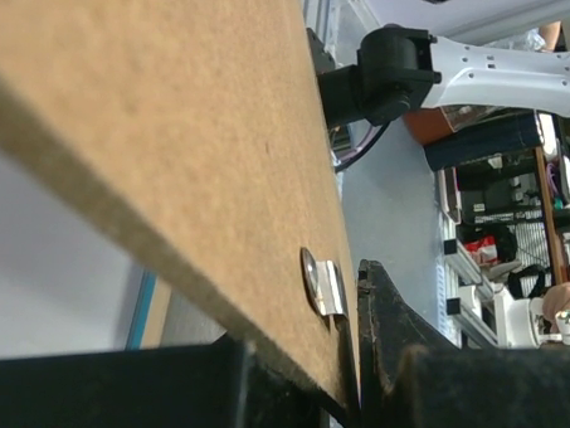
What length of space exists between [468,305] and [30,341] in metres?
0.83

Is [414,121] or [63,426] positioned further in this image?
[414,121]

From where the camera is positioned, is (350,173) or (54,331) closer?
(54,331)

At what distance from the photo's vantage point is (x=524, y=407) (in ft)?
0.10

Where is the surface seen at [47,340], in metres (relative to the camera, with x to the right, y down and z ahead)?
(-0.128, 0.069, 0.322)

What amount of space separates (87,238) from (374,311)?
0.29 m

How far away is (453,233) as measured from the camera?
103.9 cm

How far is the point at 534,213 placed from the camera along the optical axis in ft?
11.38

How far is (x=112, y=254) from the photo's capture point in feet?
1.21

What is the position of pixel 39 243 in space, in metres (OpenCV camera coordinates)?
(-0.136, 0.016, 0.329)

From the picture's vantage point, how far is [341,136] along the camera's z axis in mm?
675

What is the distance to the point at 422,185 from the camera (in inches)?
37.13

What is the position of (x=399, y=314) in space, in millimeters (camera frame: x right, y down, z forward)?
(21, 18, 96)

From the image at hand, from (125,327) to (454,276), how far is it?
77.2cm

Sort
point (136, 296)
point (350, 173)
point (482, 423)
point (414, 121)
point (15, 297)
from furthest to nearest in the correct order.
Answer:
point (414, 121) → point (350, 173) → point (136, 296) → point (15, 297) → point (482, 423)

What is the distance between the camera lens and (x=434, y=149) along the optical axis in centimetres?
97.9

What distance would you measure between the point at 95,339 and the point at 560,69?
51.6cm

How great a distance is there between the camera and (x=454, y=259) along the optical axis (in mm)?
983

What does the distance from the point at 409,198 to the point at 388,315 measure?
79.8 cm

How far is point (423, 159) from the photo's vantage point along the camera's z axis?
0.98m

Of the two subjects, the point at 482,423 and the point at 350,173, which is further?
the point at 350,173

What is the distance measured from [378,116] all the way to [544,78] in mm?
185

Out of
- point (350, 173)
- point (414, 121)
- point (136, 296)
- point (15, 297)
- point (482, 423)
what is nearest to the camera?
point (482, 423)
